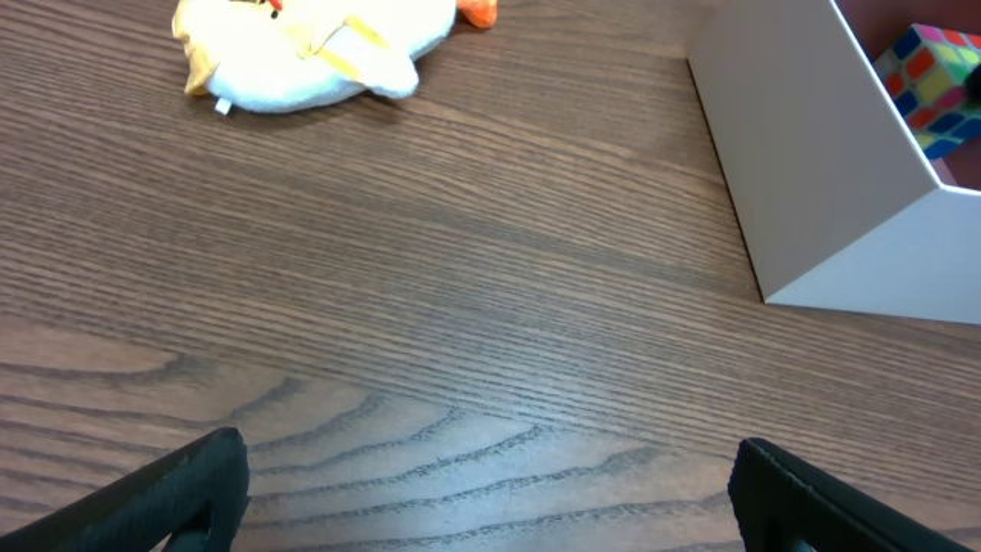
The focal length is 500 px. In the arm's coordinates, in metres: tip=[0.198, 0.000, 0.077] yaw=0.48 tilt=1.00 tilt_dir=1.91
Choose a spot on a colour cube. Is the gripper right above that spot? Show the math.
Colour cube: pixel (925, 68)
Spot straight below the gripper: (431, 501)
Gap right in the picture ≈ 0.279 m
Gap up in the picture ≈ 0.247 m
Picture right, in the arm's axes = (cos(yaw), sin(yaw)) = (cos(0.48), sin(0.48)) = (0.887, 0.462)
Picture up, in the arm's axes = (-sin(yaw), cos(yaw)) = (-0.462, 0.887)
Move = gap right × picture right + gap up × picture up = 0.279 × (0.887, 0.462) + 0.247 × (-0.462, 0.887) = (0.133, 0.348) m
New position = tip + move = (0.198, 0.000) + (0.133, 0.348) = (0.331, 0.348) m
Length of the move = √(0.133² + 0.348²) = 0.373 m
Lined up (within 0.02 m)? 0.373 ≥ 0.02, so no
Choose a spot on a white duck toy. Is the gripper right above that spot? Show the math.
White duck toy: pixel (284, 54)
Spot straight below the gripper: (431, 501)
Gap right in the picture ≈ -0.080 m
Gap up in the picture ≈ 0.171 m
Picture right, in the arm's axes = (cos(yaw), sin(yaw)) = (cos(0.48), sin(0.48)) = (0.887, 0.462)
Picture up, in the arm's axes = (-sin(yaw), cos(yaw)) = (-0.462, 0.887)
Move = gap right × picture right + gap up × picture up = -0.080 × (0.887, 0.462) + 0.171 × (-0.462, 0.887) = (-0.150, 0.115) m
New position = tip + move = (0.198, 0.000) + (-0.150, 0.115) = (0.048, 0.115) m
Length of the move = √((-0.150)² + 0.115²) = 0.189 m
Lined up (within 0.02 m)? 0.189 ≥ 0.02, so no
